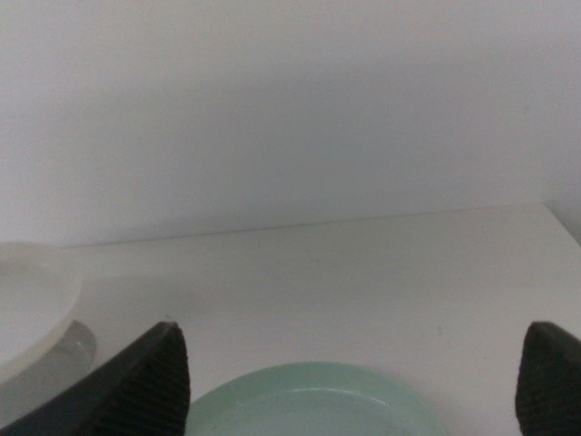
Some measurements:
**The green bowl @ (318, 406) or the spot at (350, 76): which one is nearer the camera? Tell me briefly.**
Pretty sure it's the green bowl @ (318, 406).

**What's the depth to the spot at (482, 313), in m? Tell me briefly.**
Approximately 0.452 m.

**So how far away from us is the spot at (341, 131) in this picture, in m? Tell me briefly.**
Estimated at 0.615 m.

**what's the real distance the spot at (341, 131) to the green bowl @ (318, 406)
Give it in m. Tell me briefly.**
Around 0.333 m, point to point.

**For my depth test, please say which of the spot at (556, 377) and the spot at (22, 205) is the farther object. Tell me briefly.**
The farther one is the spot at (22, 205).

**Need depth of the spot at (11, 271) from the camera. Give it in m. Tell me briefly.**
Roughly 0.487 m from the viewpoint.

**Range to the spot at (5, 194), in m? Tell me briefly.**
Looks like 0.674 m.

